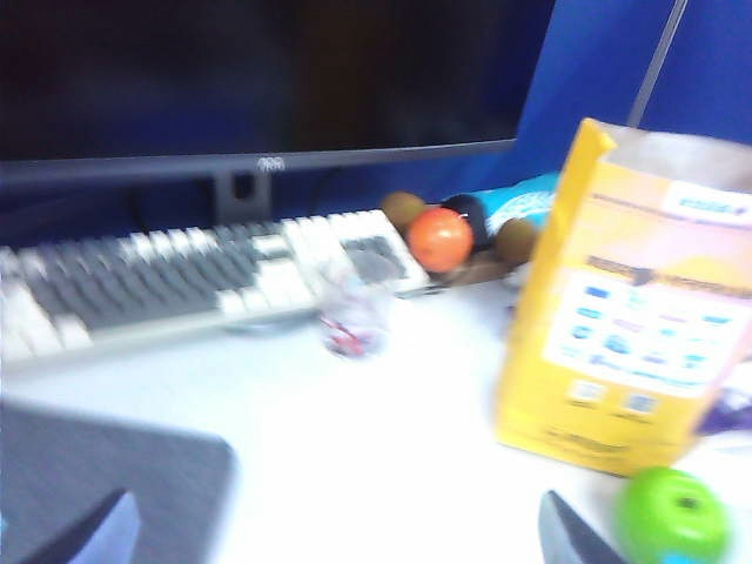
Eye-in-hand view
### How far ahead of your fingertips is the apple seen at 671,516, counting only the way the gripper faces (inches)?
Around 7 inches forward.

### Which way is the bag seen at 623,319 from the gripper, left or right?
Right, that's it.

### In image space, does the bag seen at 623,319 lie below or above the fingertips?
In the 2D image, the bag seen at 623,319 is above the fingertips.

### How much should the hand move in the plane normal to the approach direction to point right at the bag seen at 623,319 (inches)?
The gripper should go 7 inches right and 5 inches down.

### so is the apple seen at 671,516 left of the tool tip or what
nope

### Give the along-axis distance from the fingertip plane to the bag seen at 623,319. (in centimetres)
26 centimetres or so.

